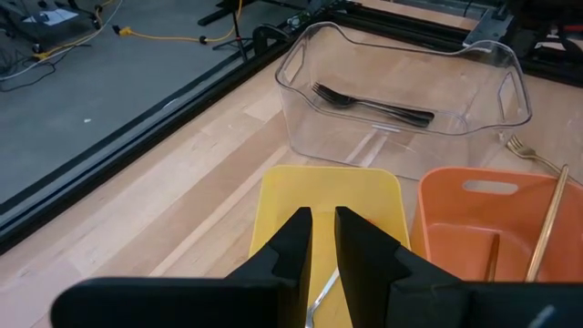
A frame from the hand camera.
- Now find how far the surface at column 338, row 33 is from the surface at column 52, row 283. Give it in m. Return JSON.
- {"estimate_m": 0.603}
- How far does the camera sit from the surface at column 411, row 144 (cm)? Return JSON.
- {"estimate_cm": 39.5}
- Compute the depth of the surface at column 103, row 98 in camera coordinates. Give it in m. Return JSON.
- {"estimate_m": 1.930}
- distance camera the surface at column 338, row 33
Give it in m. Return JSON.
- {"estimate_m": 0.608}
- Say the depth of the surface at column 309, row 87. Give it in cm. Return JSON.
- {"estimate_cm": 49.1}
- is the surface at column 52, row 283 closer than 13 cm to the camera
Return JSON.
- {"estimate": false}
